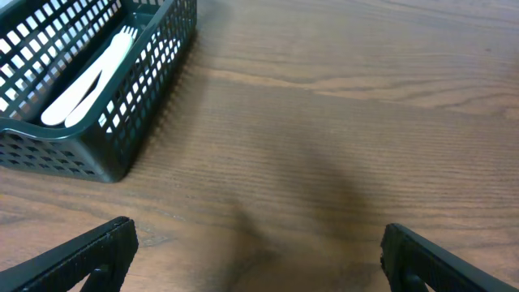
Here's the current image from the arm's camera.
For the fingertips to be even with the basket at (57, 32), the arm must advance 22.0 cm.
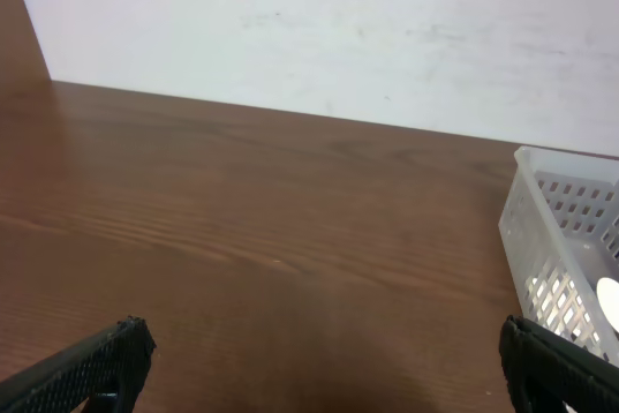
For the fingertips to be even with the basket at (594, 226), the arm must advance 26.9 cm.
